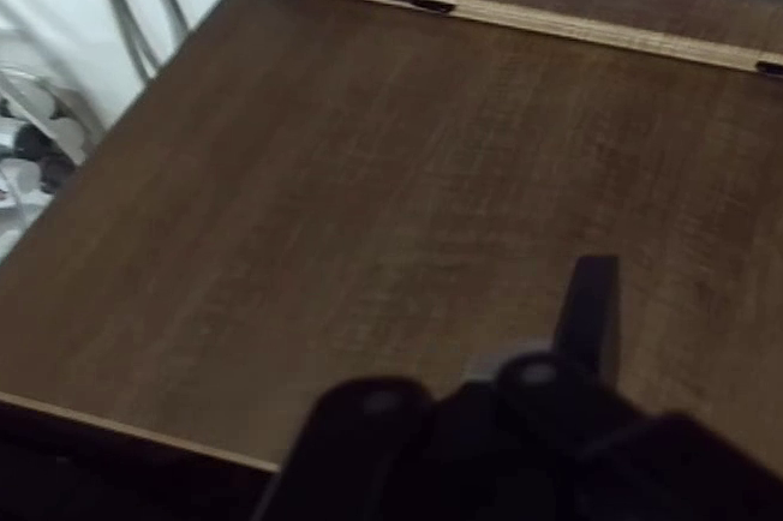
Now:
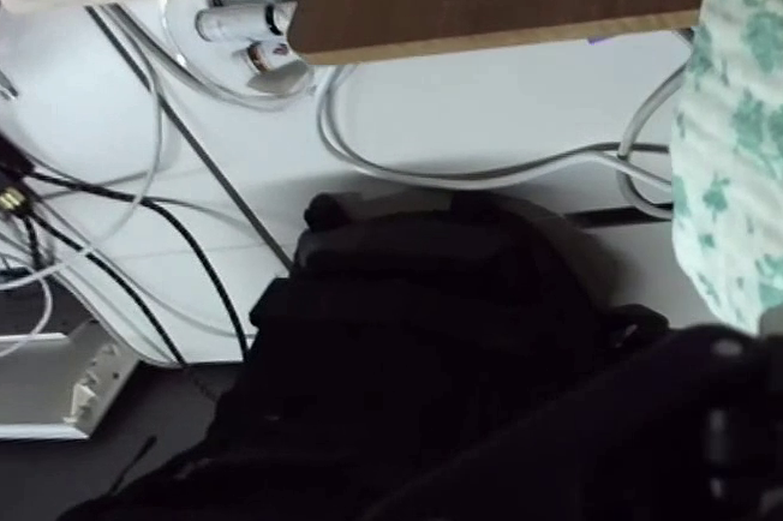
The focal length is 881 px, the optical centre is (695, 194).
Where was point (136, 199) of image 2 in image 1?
out of view
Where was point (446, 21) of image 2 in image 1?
[131, 399]
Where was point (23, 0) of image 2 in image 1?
out of view
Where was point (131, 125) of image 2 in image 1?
out of view
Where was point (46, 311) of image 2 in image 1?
out of view
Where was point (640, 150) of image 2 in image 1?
hidden
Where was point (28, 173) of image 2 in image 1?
out of view
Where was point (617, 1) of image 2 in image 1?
hidden
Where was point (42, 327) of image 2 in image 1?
out of view
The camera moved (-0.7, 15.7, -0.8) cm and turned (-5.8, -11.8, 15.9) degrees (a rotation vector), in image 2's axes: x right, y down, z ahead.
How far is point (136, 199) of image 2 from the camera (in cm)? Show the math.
Match in image 1: out of view, so can't triangulate
Estimated depth ≈ 89.1 cm
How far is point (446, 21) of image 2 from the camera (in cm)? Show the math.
Match in image 1: (131, 399)
Lens distortion: small
Without the rotation = (131, 399) rotated by (5.8, 11.8, -15.9) degrees = (422, 399)
Parallax in y = 399 − 21 = 378 px
Pixels from centre = 399 − 194 = 205 px
Depth = (focal length × move down − pixels from centre × move ahead) / parallax = (881 × 15.7 − 205 × (-0.8)) / 378 = (13831.7 − (-164)) / 378 = 13995.7 / 378 = 37.0 cm
